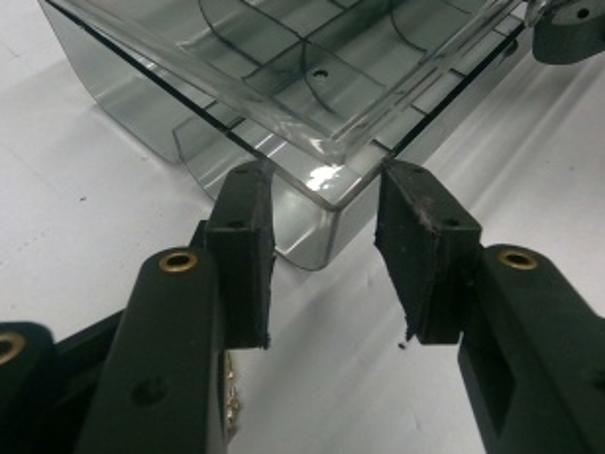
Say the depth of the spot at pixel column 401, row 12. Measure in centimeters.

About 20.6 centimeters from the camera.

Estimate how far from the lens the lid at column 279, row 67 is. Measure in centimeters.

Maybe 18.2 centimeters.

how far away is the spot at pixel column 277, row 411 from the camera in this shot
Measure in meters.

Maybe 0.115 meters.

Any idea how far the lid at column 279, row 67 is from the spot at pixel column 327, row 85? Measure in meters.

That's roughly 0.022 meters.

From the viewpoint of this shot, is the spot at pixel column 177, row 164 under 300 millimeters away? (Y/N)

Y.

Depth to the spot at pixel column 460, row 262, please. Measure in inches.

About 3.0 inches from the camera.

